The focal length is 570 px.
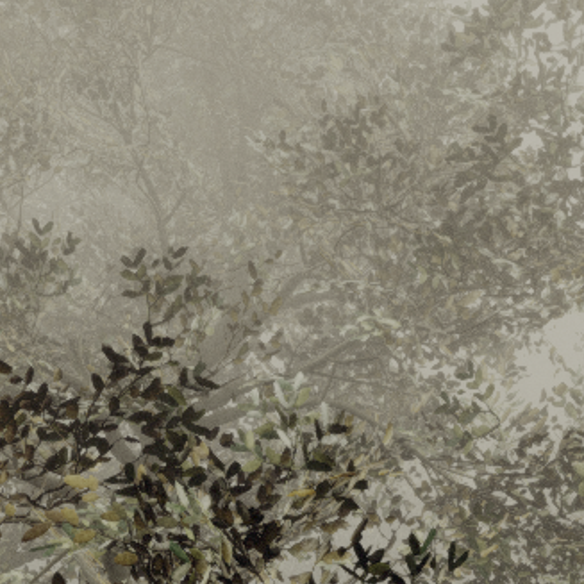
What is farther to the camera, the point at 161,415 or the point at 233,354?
the point at 233,354

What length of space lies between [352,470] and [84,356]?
261 inches

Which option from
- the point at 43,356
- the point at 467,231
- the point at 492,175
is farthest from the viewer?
the point at 43,356

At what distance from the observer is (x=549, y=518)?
6.32m

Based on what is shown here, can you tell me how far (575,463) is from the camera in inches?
210

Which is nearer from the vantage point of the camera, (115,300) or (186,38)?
(186,38)

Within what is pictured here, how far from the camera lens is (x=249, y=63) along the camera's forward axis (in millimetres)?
9886

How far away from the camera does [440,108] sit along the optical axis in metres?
8.13

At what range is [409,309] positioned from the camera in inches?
281

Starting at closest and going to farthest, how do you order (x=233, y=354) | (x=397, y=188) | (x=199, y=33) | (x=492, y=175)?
(x=492, y=175) < (x=397, y=188) < (x=233, y=354) < (x=199, y=33)

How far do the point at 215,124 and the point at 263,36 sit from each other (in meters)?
1.65

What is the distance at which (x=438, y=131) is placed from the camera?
8005 millimetres

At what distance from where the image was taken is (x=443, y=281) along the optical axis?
21.9 ft

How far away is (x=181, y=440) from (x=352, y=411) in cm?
474

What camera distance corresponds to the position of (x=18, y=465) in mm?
6667

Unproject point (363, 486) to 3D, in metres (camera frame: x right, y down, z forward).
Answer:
(0.42, 1.16, 3.21)

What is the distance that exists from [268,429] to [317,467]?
96cm

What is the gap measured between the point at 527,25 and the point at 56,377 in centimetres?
558

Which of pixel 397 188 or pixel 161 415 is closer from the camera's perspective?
pixel 161 415

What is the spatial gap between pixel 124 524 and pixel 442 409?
2953mm

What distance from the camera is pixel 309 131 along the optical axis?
8.65m

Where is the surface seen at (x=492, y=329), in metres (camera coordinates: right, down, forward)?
(3.16, 0.66, 8.97)

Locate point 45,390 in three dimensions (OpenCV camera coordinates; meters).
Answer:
(-1.53, 0.64, 3.53)
